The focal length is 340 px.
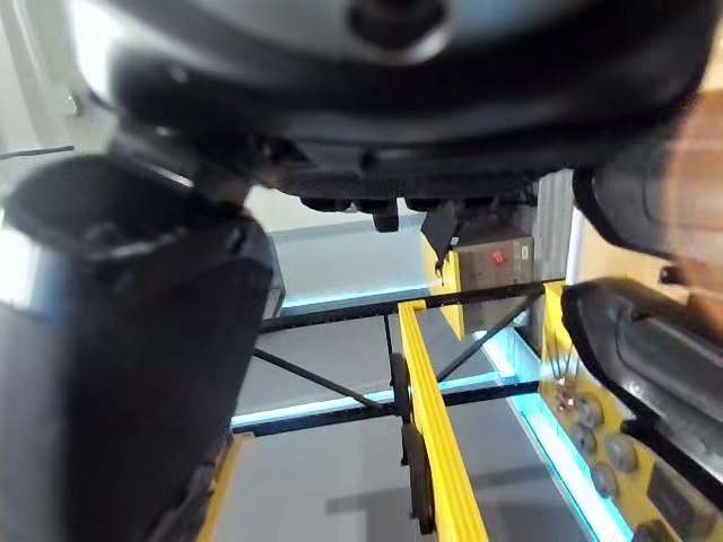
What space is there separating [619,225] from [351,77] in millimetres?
385

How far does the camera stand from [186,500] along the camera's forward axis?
0.204 feet

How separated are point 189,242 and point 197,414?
0.029 metres

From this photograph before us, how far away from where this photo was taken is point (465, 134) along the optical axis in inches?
2.09

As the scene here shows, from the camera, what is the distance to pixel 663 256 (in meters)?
0.299

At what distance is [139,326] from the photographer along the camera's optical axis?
0.048 meters

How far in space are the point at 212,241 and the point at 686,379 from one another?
369 millimetres

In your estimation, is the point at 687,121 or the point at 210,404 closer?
the point at 210,404

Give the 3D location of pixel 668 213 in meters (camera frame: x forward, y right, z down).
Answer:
(0.281, 0.246, -0.054)

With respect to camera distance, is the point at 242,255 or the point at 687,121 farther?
the point at 687,121

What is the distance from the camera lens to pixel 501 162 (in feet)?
0.197

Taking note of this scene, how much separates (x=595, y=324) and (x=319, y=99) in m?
0.431

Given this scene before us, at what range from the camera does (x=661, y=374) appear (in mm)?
301

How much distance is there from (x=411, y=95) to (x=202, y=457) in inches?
2.72

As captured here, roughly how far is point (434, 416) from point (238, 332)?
0.680m

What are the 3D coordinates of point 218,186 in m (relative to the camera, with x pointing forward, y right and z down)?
(0.061, -0.027, -0.016)

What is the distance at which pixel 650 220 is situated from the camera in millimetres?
301

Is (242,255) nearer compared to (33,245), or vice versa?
(33,245)

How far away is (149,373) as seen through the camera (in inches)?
1.97

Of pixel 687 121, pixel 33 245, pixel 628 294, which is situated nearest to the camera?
pixel 33 245

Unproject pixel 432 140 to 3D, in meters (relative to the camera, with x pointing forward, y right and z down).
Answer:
(0.054, 0.010, -0.022)

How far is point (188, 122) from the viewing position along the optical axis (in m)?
0.053

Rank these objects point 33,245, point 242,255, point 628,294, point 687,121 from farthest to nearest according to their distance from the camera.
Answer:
point 628,294 > point 687,121 > point 242,255 > point 33,245
